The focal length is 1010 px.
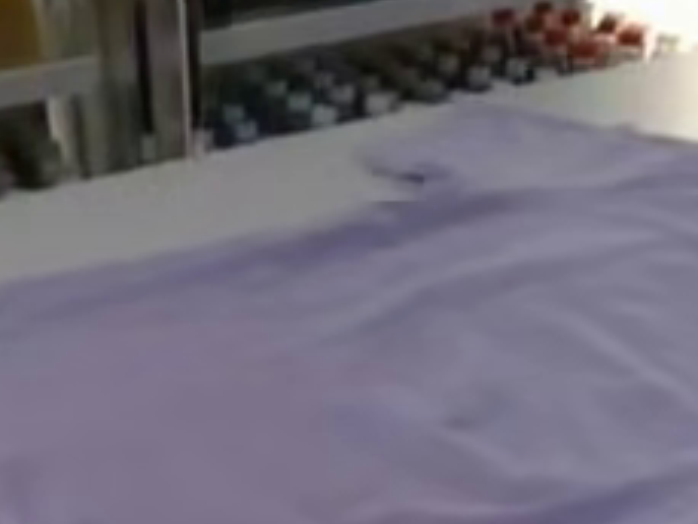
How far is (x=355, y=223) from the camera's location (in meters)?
0.577

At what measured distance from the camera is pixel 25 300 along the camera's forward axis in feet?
1.627

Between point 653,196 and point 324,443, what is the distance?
309mm

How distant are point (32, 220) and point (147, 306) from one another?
0.427ft

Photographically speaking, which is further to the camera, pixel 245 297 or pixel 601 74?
pixel 601 74

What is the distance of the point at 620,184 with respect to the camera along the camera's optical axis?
0.651 meters

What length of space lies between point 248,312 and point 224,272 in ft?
0.127

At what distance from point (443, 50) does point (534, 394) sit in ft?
4.043

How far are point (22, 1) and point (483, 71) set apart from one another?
0.697 meters

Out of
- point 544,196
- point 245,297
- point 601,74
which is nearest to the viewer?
point 245,297

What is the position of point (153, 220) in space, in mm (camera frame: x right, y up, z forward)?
(-116, 24, 591)

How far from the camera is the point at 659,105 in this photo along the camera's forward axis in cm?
78.7

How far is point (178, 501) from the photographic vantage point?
368 millimetres

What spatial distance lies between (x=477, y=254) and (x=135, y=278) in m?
0.182

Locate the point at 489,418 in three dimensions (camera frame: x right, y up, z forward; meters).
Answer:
(0.055, -0.065, 0.429)

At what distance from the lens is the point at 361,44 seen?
5.298ft

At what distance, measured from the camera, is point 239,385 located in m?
0.441

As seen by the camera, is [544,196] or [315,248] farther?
[544,196]

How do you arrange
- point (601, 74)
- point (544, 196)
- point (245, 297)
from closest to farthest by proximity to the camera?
1. point (245, 297)
2. point (544, 196)
3. point (601, 74)

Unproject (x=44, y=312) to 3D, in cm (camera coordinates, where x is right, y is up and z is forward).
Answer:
(-15.2, -2.4, 48.8)

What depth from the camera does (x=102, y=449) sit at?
0.395m

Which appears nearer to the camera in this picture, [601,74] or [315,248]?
[315,248]

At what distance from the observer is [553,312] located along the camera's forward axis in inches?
20.14
